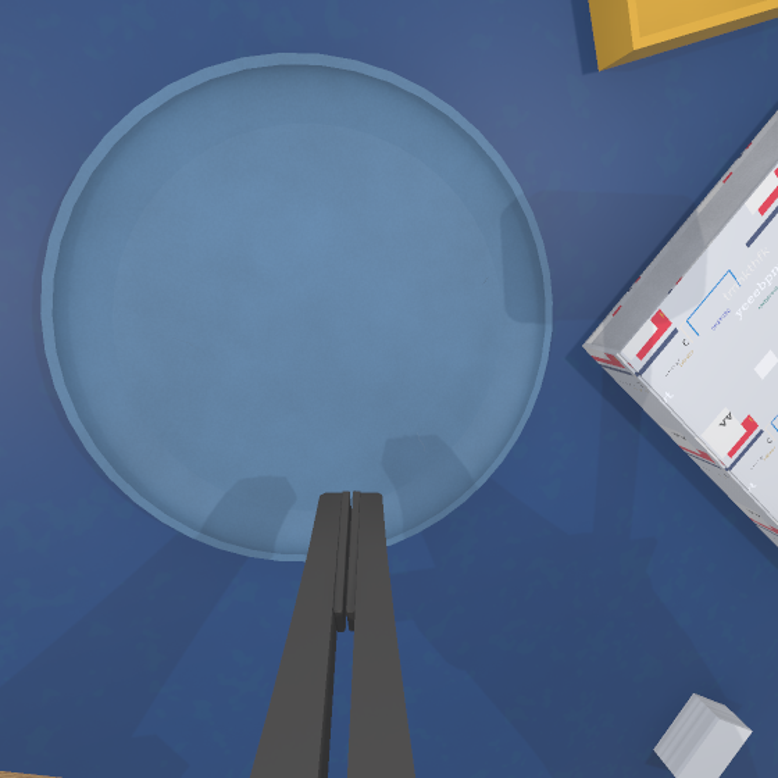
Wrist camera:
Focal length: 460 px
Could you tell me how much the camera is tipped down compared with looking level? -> 70 degrees
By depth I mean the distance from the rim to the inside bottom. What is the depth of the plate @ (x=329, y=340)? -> 0.010 meters
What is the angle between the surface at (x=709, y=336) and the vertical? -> 90 degrees
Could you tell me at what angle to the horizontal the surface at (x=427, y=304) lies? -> 0 degrees
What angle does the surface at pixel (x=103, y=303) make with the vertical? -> 68 degrees
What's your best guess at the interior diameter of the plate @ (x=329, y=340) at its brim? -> 0.162 meters
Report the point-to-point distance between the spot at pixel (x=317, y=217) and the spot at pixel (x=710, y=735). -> 0.334 meters
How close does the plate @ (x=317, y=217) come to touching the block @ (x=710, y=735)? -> 0.213 meters
